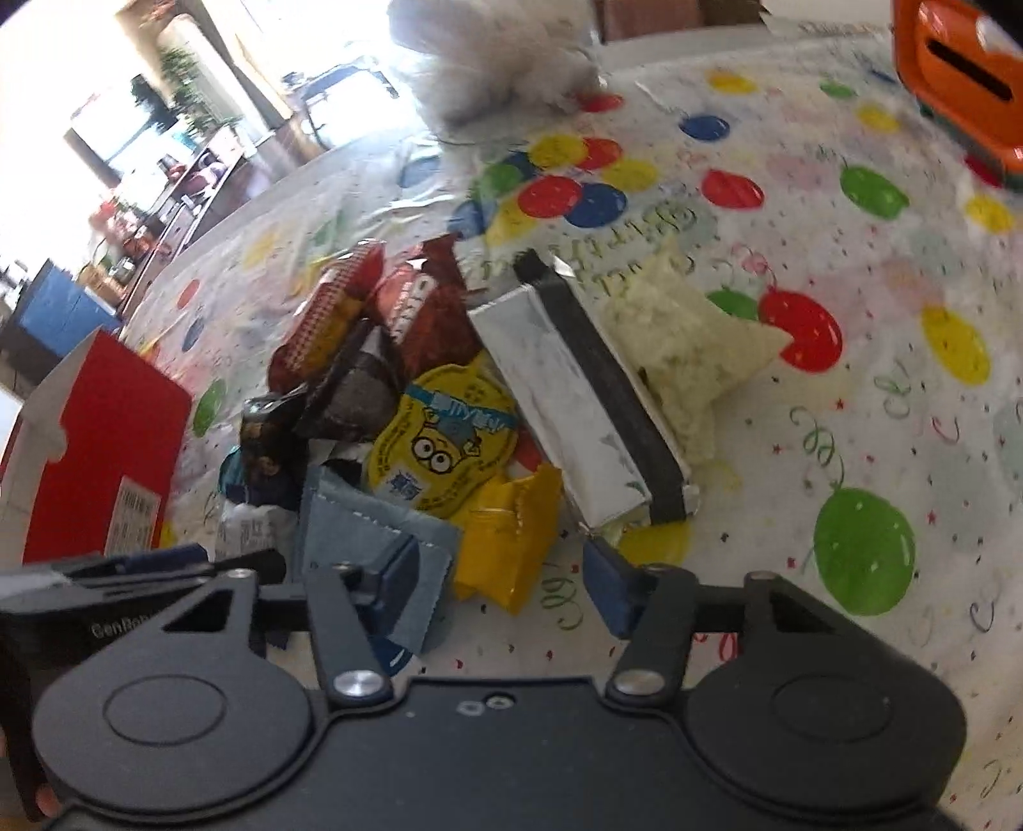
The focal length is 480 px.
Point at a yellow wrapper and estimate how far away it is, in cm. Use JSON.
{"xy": [504, 544], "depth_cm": 16.0}
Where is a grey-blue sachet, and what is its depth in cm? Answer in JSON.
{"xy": [359, 530], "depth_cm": 19.4}
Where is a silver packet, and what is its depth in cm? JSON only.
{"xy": [568, 397], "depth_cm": 17.4}
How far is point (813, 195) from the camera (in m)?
0.220
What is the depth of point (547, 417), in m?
0.174
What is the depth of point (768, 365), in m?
0.186
